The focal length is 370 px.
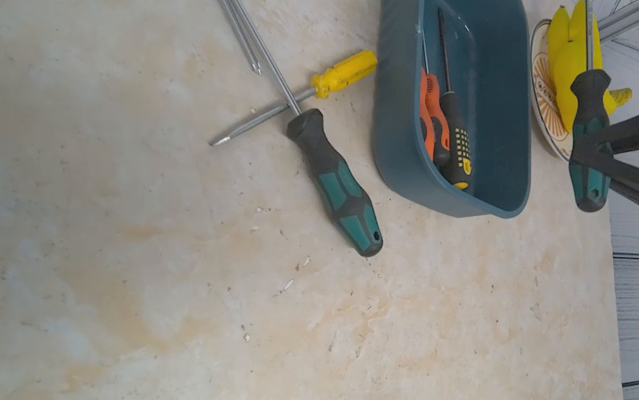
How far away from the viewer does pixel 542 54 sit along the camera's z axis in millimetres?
528

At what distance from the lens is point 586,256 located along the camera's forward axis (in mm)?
546

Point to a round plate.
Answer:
(540, 82)

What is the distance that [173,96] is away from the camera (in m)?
0.24

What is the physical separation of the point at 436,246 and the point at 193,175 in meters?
0.23

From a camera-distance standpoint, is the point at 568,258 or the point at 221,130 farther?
the point at 568,258

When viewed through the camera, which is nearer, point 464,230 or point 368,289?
point 368,289

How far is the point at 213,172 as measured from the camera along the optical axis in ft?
0.81

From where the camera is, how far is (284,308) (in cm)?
25.4

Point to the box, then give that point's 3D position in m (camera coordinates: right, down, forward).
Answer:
[397, 64], at (0.065, -0.099, 0.303)

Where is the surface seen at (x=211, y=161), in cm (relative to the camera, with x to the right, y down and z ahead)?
(-6.6, -2.1, 24.8)

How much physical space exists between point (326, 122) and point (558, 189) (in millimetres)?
414

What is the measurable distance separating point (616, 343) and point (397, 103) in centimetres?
61.2

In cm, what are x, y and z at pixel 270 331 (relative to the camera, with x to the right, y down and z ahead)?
(-3.1, 8.3, 24.5)

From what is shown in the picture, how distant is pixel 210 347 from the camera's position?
22.4 cm

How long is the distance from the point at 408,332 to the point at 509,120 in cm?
22.9

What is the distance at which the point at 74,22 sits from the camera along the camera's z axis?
0.736 feet

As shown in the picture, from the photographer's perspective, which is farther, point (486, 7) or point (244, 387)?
point (486, 7)

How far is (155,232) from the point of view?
22.2 centimetres
